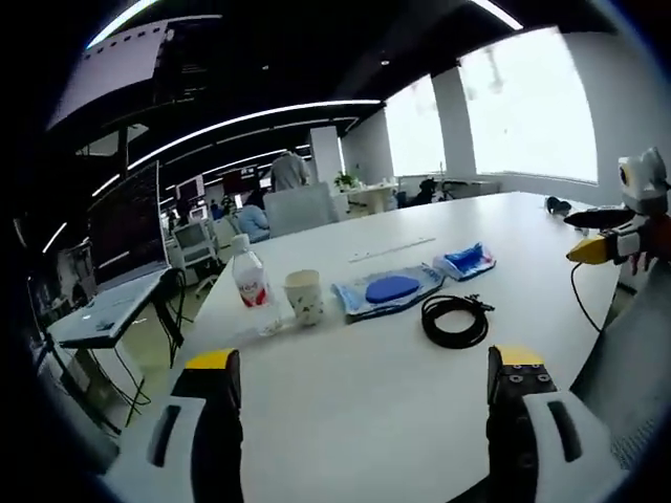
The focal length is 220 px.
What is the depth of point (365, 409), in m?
0.204
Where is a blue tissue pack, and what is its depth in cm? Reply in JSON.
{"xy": [467, 260], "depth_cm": 46.4}
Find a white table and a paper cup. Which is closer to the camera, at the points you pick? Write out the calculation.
White table: at (346, 403), depth ≈ 21.5 cm
Paper cup: at (303, 297), depth ≈ 34.6 cm
Depths: 21.5 < 34.6
Answer: white table
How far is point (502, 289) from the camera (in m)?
0.361
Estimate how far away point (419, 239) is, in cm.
71.3
